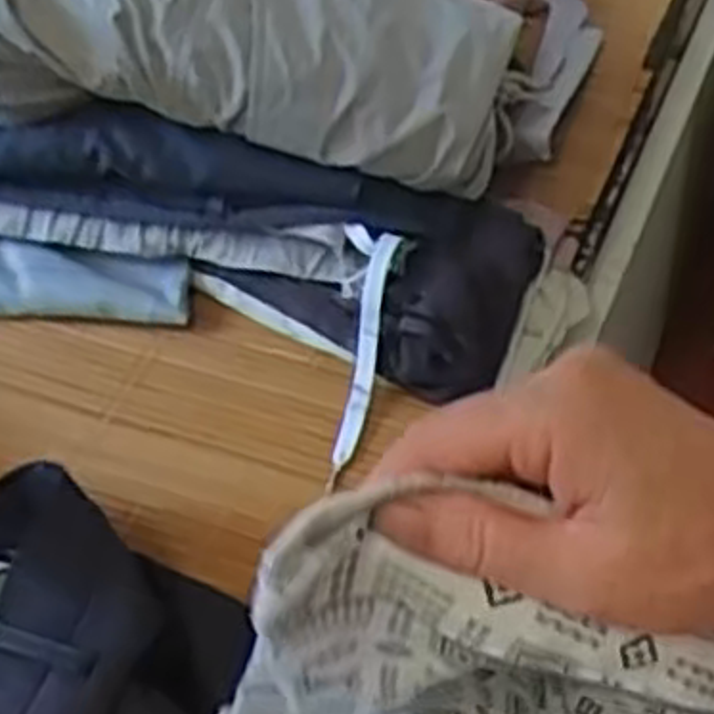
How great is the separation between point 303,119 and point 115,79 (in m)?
0.104

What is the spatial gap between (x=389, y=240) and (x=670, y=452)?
18.87 inches

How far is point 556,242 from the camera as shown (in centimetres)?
81.5

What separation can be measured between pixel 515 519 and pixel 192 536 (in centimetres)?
43.2

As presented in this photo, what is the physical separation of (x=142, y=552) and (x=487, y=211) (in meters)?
0.290

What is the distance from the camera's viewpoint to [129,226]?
0.816m

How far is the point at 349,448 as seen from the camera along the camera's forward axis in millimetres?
751

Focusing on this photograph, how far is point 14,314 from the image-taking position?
32.79 inches

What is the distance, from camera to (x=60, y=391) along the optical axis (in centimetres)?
80.9

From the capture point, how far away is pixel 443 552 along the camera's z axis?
13.04 inches

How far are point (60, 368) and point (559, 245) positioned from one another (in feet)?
1.056

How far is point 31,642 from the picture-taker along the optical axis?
23.62 inches

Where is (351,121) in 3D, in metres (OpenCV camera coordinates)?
(-0.001, -0.135, 0.756)

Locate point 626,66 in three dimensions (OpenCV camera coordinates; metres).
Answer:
(0.197, -0.211, 0.928)

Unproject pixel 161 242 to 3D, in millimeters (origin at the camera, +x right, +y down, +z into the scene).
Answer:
(-118, -70, 820)

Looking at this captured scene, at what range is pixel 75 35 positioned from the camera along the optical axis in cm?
74.2

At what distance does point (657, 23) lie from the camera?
94.7 centimetres

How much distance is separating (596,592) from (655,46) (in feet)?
2.349
